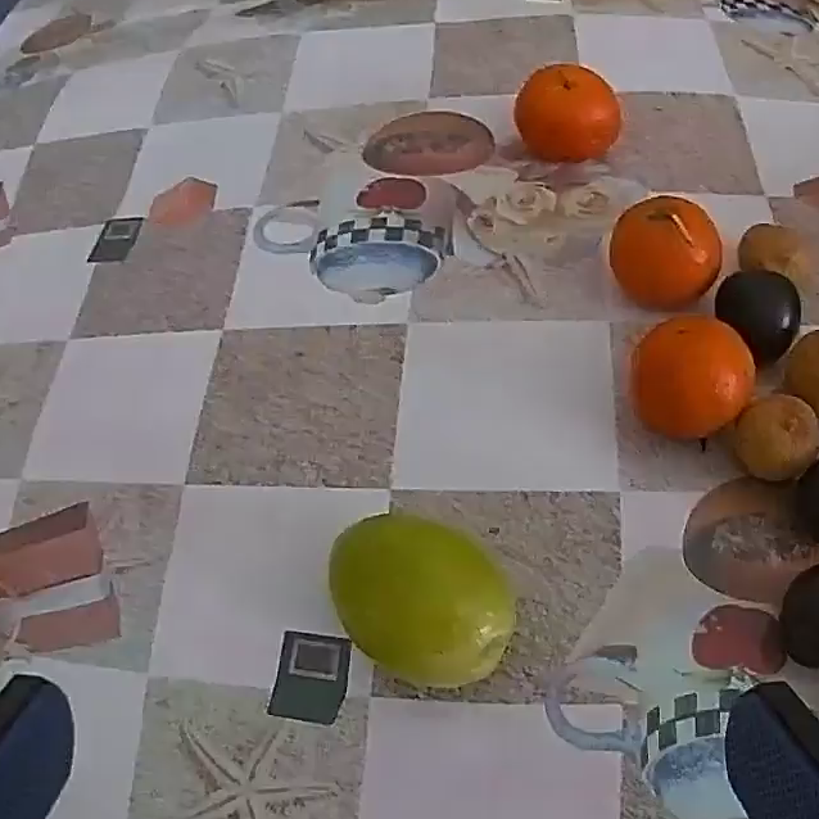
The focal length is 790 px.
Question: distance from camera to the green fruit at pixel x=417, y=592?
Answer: about 178 mm

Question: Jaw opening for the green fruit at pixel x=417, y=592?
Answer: about 46 mm

